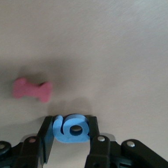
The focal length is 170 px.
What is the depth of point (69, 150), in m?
0.166
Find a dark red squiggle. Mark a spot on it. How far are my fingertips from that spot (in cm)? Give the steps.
Where the fingertips would meet: pixel (70, 125), depth ≈ 16.4 cm
Dark red squiggle: pixel (31, 90), depth ≈ 14.6 cm
Forward = object depth − fingertip depth = 14.6 − 16.4 = -1.8 cm
Right of the fingertips ≈ -3.2 cm
Down from the fingertips ≈ -3.7 cm
Straight-line distance = √(forward² + right² + down²) = √((-1.8)² + (-3.2)² + (-3.7)²) = 5.2 cm
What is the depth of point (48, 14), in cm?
14.4
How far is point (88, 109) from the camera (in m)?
0.160
